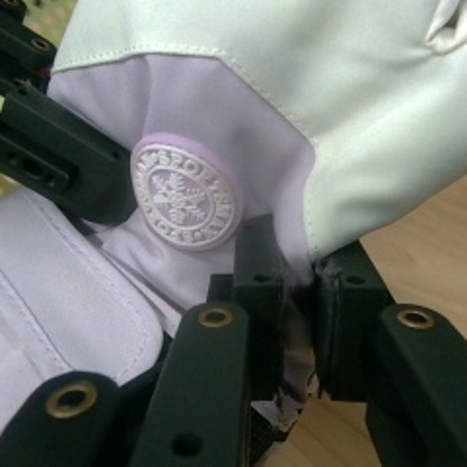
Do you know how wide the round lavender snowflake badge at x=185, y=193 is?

0.027 meters.

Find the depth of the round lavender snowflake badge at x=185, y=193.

0.087 meters.

